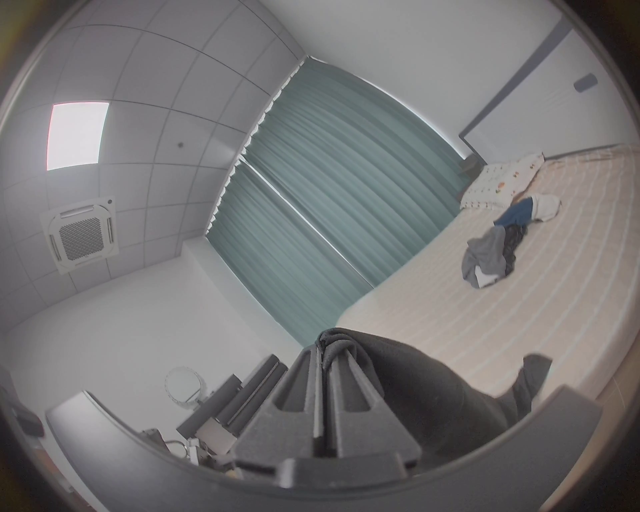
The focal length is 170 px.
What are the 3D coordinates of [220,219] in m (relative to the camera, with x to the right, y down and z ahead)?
(-1.684, -0.634, 2.666)

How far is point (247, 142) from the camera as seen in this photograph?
2085 millimetres

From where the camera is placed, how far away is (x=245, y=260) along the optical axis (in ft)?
8.76

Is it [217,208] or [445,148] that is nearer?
[445,148]

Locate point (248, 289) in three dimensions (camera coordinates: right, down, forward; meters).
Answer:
(-1.212, 0.570, 2.821)

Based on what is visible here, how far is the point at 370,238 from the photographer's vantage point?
1867mm

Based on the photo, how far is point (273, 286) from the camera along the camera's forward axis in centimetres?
259.0

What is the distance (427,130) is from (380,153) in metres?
0.56

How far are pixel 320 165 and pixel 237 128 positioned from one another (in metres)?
1.25

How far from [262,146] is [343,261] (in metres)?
1.88

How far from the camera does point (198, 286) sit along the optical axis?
2527mm

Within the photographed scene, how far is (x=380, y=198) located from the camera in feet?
5.61

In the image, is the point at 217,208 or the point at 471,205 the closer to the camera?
the point at 471,205

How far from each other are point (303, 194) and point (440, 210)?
60.35 inches

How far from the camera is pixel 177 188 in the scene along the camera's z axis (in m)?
1.75

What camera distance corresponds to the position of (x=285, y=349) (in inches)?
99.88

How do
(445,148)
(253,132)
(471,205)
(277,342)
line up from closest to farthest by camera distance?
(471,205) < (445,148) < (253,132) < (277,342)

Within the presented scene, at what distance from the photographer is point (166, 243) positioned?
87.34 inches

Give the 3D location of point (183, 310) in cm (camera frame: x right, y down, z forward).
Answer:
(-205.3, 81.4, 213.6)

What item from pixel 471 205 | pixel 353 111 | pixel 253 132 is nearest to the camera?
pixel 471 205

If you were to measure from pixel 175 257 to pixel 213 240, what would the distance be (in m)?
0.80

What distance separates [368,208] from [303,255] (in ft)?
3.25
